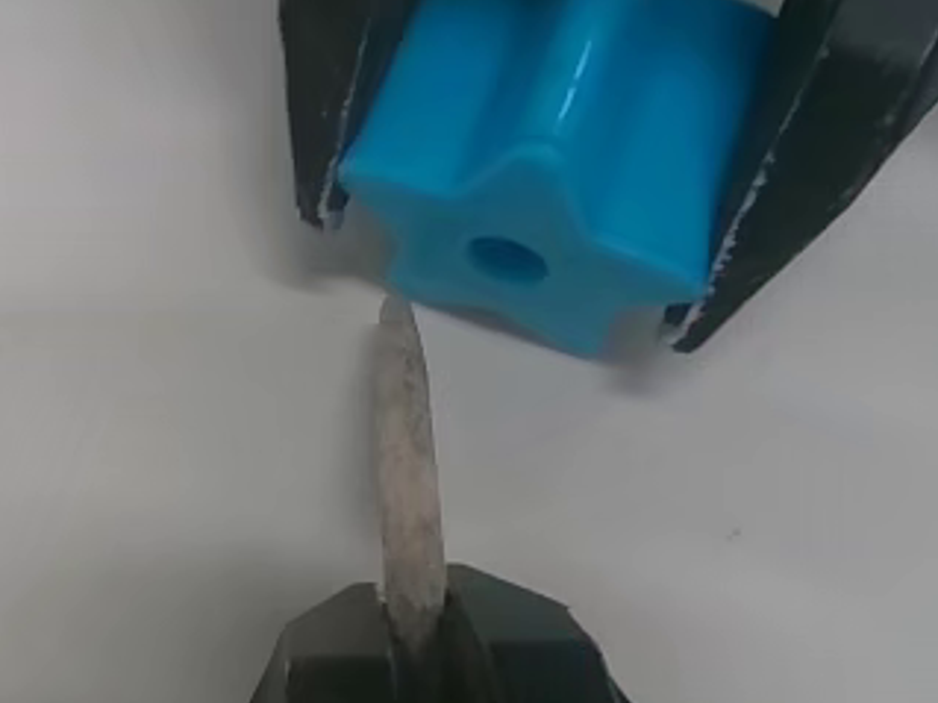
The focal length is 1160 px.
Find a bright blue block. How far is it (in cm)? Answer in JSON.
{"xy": [548, 136], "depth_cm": 9.0}
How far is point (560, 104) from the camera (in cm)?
9.1
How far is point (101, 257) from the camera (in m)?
0.120
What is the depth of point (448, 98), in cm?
10.0
